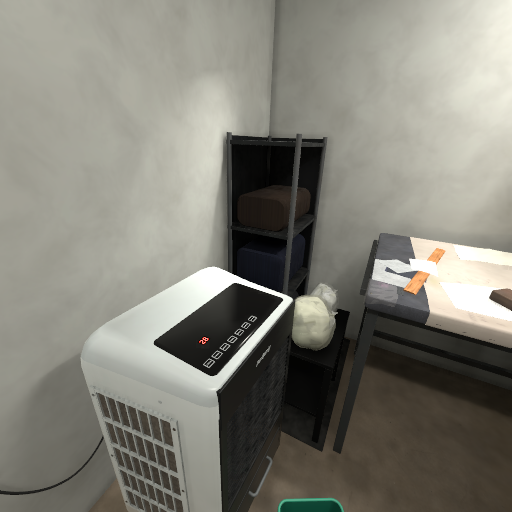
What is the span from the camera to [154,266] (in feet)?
3.14

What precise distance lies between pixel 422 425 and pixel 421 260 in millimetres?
832

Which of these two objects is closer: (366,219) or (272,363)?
(272,363)

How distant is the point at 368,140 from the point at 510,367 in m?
1.44

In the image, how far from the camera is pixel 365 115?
1308 millimetres

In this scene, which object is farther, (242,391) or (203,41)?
(203,41)

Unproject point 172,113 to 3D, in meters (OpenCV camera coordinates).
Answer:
(-0.284, -0.484, 0.884)

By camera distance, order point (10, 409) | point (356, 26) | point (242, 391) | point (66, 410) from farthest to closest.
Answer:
point (356, 26) > point (66, 410) > point (10, 409) > point (242, 391)

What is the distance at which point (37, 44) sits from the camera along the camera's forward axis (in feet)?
1.76

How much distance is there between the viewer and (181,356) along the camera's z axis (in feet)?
1.86

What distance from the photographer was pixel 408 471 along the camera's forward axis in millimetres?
1066

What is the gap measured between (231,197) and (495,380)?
5.826 ft

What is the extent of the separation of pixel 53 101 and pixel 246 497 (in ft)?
3.97

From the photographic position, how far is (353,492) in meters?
1.00

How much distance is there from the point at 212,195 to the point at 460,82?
1.17 m

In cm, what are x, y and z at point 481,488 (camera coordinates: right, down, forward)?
(88.5, 91.2, 102.1)

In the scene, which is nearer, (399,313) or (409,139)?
(399,313)

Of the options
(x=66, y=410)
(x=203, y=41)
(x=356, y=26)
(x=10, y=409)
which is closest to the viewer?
(x=10, y=409)

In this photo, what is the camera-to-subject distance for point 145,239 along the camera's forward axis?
89.4cm

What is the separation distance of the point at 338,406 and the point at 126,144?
4.793ft

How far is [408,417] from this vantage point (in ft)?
4.20

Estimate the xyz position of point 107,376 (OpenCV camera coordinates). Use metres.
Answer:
(-0.333, 0.270, 0.584)

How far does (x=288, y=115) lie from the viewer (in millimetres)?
1472
